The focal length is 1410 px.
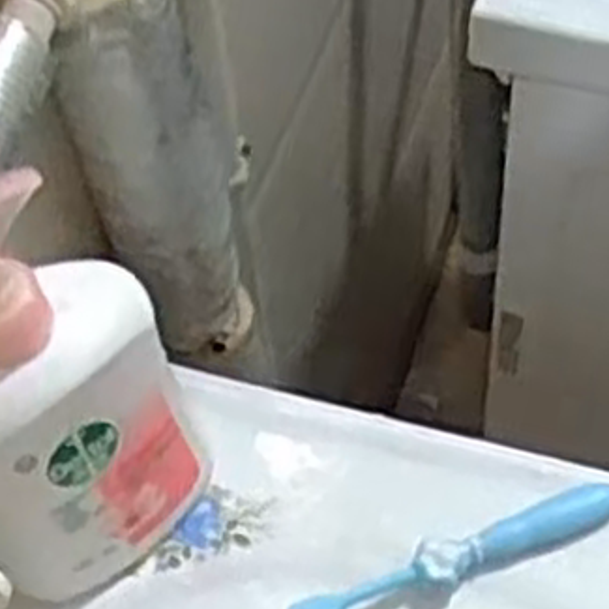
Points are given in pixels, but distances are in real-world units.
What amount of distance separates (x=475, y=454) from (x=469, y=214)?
248mm

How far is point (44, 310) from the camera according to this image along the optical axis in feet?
1.601

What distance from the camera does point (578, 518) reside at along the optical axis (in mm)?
561

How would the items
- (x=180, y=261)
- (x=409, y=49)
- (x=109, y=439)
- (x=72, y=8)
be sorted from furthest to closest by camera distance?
(x=409, y=49)
(x=180, y=261)
(x=72, y=8)
(x=109, y=439)

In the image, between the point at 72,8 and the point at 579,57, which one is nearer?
the point at 72,8

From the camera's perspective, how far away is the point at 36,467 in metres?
0.503

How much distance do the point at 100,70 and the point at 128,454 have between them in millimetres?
168

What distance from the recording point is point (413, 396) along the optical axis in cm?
160.3

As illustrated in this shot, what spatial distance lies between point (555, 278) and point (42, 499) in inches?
13.61

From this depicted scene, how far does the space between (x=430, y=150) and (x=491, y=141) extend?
690 mm

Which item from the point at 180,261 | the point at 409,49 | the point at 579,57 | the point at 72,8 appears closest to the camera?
the point at 72,8

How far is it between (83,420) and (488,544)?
16.8cm

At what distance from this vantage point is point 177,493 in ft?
1.878

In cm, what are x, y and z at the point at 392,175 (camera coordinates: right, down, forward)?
(9.0, -13.1, 144.9)

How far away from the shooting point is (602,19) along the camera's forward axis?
24.75 inches

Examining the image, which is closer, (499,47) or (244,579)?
(244,579)

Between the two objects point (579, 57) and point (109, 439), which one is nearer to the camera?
point (109, 439)

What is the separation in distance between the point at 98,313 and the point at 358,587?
5.95 inches

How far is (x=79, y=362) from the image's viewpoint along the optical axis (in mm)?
507

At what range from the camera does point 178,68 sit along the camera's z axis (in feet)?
2.079

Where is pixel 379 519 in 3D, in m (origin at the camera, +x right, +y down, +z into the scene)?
(0.031, 0.089, 0.581)

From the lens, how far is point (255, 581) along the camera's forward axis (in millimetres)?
576

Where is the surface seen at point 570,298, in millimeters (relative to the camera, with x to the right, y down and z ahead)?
(146, -3, 770)
